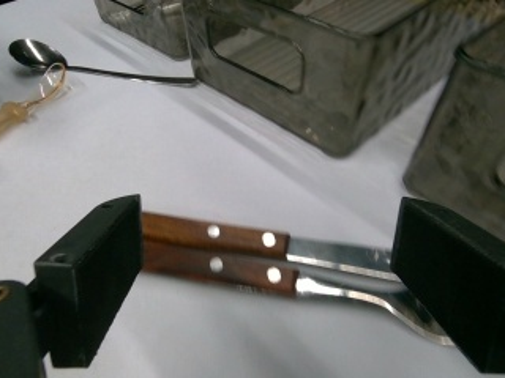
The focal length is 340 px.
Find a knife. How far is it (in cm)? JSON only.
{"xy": [171, 230], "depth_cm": 17.0}
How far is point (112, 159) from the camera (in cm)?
22.4
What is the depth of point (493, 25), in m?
0.146
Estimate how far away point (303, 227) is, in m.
0.176
